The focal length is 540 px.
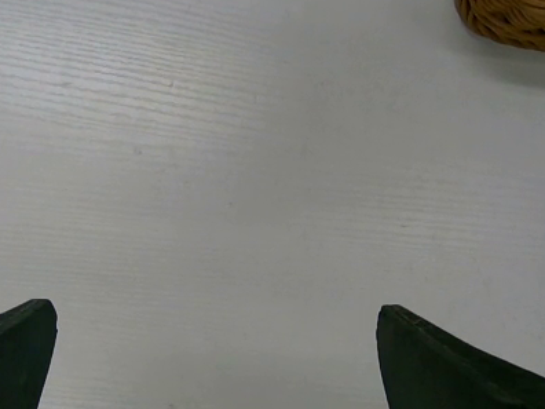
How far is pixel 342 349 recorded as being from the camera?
31.0cm

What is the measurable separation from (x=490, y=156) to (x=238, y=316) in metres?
0.176

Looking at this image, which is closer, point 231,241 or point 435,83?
point 231,241

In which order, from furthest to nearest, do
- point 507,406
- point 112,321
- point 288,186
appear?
1. point 288,186
2. point 112,321
3. point 507,406

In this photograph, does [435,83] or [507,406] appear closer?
[507,406]

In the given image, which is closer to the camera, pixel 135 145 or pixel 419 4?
pixel 135 145

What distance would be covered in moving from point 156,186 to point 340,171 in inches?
4.14

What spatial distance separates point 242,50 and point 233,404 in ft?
0.656

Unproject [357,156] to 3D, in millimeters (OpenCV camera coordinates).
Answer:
(48, -27, 317)

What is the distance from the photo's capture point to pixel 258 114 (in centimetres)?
30.8

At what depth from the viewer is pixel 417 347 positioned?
11.6 cm

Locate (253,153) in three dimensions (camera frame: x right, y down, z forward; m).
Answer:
(-0.011, -0.028, 0.307)

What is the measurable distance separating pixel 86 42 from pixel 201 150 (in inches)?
3.37

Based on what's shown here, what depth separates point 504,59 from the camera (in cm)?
33.6

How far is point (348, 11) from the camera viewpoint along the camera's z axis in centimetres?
32.0

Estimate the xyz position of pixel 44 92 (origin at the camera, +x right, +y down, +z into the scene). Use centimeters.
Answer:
(-12.3, -6.0, 28.8)

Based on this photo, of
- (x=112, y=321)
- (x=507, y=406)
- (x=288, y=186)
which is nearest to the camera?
(x=507, y=406)

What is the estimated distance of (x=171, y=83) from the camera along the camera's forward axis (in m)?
0.301

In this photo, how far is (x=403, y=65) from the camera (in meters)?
0.325

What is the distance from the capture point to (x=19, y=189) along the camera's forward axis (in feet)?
0.930

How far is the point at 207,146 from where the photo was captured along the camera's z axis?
11.91 inches

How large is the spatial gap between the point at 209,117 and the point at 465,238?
0.544ft

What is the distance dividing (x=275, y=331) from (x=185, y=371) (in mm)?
56
